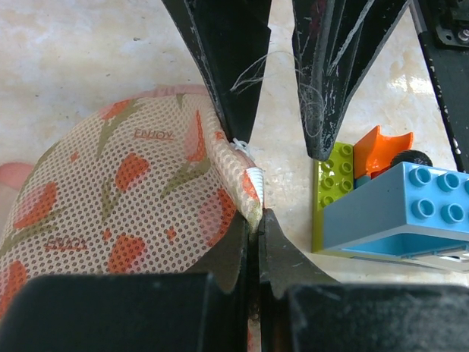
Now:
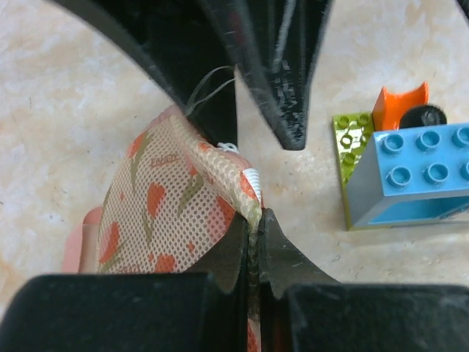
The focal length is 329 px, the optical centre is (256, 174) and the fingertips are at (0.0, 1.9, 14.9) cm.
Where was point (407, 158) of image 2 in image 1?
[429, 194]
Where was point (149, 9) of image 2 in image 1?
out of view
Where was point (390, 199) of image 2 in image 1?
[404, 228]
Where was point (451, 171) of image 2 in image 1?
[465, 215]
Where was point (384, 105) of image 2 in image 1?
[373, 142]
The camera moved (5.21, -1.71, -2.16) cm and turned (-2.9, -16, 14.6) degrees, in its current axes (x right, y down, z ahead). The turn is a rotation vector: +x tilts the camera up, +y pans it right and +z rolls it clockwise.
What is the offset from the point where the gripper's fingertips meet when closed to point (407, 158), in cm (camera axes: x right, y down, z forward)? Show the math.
Match in image 1: (429, 194)
Lens distortion: small
Corrected for the turn = (429, 194) rotated by (2.9, 16, -14.6) degrees = (567, 112)
Shift in x = 567 - 407 = 160 px
Pixels from centre = 567 - 256 = 311 px
Depth = (focal length * move right - pixels from centre * move ahead) / shift = (329 * 5.21 - 311 * (-2.16)) / 160 = (1714.09 - (-671.76)) / 160 = 2385.85 / 160 = 14.9 cm
Right of the camera = (x - centre x) * depth / focal length = (407 - 256) * 14.9 / 329 = 6.8 cm
Down from the camera = (y - centre y) * depth / focal length = (158 - 174) * 14.9 / 329 = -0.7 cm
From the fingertips = (right, down, depth) - fingertips = (6.8, -0.7, 14.9) - (0.0, 1.9, 14.9) = (6.8, -2.6, 0.0) cm
Between the fingers? no
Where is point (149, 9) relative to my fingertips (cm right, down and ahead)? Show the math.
Match in image 1: out of view, so can't triangulate
Depth: about 13.6 cm
Right of the camera = (x - centre x) * depth / focal length = (149 - 256) * 13.6 / 329 = -4.4 cm
Down from the camera = (y - centre y) * depth / focal length = (9 - 174) * 13.6 / 329 = -6.8 cm
From the fingertips = (right, down, depth) - fingertips = (-4.4, -6.8, 13.6) - (0.0, 1.9, 14.9) = (-4.4, -8.7, -1.3) cm
Between the fingers? no
